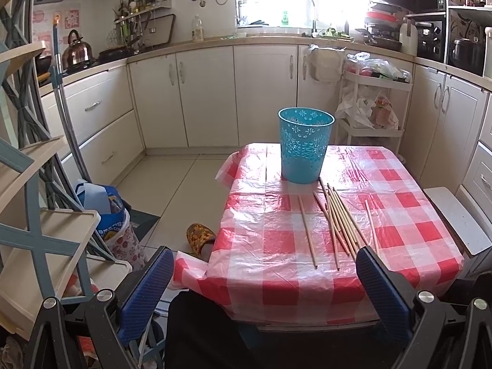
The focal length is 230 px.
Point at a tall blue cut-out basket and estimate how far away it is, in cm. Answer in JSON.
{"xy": [304, 129], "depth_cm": 45.3}
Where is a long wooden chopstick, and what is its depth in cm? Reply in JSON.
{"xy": [306, 228], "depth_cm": 42.2}
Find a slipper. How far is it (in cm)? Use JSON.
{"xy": [198, 235], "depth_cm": 83.9}
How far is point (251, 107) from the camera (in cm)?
132.8
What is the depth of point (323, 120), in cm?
53.3
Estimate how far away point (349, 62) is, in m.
0.952
